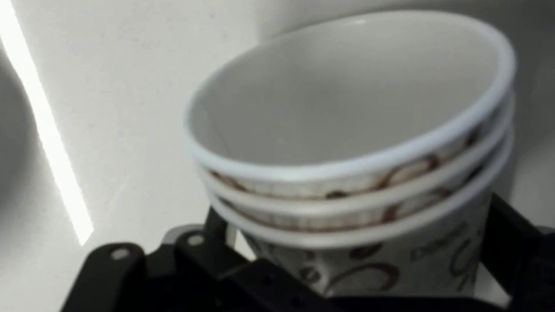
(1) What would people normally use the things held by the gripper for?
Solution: Drinking, probably hot drinks like coffee.
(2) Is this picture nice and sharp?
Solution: No, it looks rather soft and blurry.
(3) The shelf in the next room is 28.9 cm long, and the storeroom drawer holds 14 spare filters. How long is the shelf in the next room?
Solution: The shelf in the next room is 28.9 cm long.
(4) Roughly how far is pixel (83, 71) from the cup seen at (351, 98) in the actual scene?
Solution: Approx. 0.104 metres.
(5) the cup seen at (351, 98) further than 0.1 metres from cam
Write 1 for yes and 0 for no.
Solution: 1
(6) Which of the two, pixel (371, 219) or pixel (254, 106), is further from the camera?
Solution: Pixel (254, 106).
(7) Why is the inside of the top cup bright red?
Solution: It isn't red; it's whitish.
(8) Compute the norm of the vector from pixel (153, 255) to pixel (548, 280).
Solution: Approx. 0.096 metres.
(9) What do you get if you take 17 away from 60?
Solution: 43
